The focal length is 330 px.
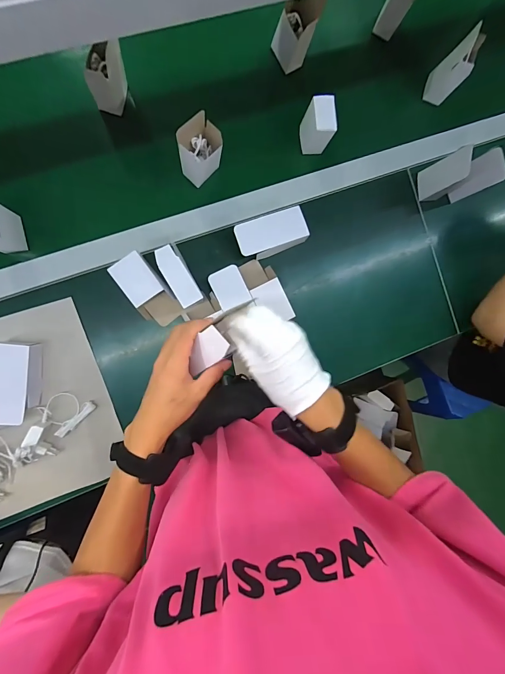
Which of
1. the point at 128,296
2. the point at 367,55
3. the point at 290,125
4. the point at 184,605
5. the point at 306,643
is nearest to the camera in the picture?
the point at 306,643

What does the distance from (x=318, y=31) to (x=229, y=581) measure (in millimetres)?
1039

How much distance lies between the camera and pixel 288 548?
0.882ft

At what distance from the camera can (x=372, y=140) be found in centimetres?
81.5

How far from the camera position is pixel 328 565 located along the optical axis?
251 millimetres

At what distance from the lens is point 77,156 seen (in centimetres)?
74.2

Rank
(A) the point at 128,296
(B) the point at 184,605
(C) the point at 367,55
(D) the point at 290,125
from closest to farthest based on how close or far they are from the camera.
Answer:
(B) the point at 184,605, (A) the point at 128,296, (D) the point at 290,125, (C) the point at 367,55

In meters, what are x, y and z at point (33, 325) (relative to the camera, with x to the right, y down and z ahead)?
(-0.469, -0.024, 0.698)

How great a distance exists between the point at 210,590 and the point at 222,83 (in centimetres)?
75.1

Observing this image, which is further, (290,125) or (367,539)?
(290,125)

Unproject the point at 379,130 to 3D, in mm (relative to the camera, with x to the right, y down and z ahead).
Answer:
(313, -510, 805)

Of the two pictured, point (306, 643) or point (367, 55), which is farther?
point (367, 55)

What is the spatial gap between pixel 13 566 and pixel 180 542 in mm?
457

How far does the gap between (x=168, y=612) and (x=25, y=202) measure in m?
0.818

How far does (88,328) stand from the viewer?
640mm

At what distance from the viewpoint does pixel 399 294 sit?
2.649ft

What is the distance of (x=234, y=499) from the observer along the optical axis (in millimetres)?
331

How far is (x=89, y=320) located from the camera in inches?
25.16

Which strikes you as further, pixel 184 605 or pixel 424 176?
pixel 424 176

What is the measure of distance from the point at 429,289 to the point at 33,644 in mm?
865

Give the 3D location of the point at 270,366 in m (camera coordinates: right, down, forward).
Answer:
(0.019, 0.031, 0.344)

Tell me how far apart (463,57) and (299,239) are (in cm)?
50.2

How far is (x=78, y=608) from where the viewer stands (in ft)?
1.000
